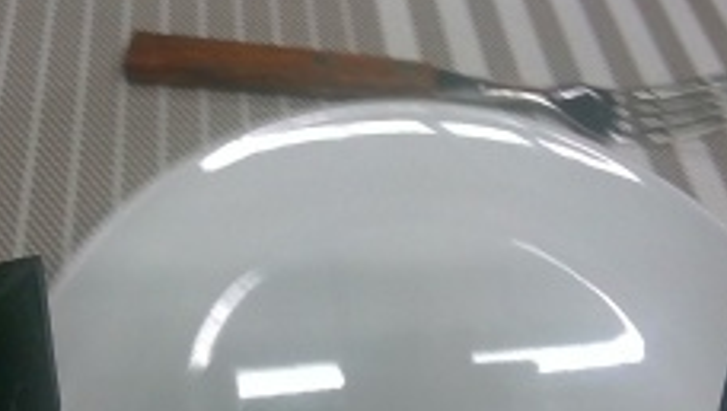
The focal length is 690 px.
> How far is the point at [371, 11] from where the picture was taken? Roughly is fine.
Close to 26 centimeters.
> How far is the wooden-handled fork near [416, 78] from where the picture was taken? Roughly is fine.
Close to 24 centimeters.
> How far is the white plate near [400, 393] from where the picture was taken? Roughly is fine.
Close to 17 centimeters.
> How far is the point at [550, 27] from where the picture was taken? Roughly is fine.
Close to 26 centimeters.
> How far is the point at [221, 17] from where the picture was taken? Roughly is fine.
Close to 25 centimeters.
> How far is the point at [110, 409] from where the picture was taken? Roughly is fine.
Close to 15 centimeters.
